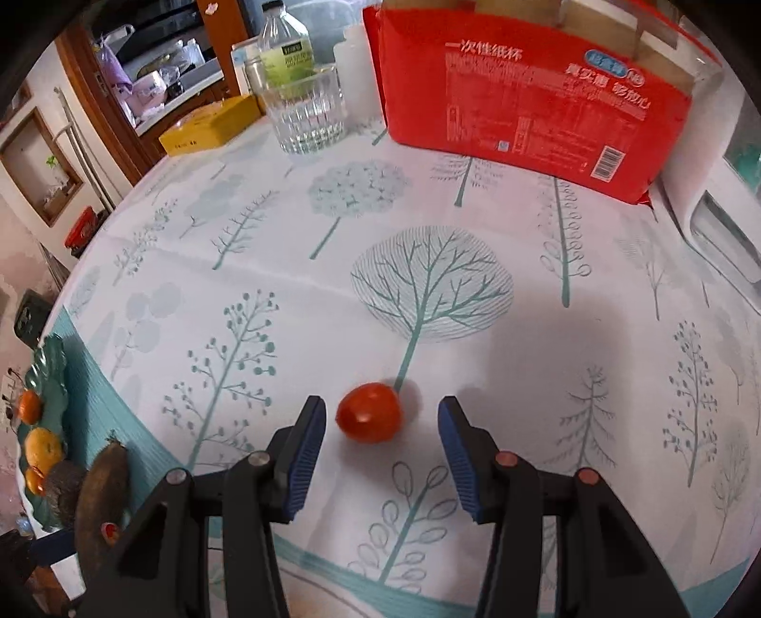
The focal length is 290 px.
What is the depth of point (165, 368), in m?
0.165
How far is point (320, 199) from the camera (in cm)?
21.9
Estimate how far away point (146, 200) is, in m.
0.288
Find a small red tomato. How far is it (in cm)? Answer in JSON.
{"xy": [368, 415], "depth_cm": 12.1}
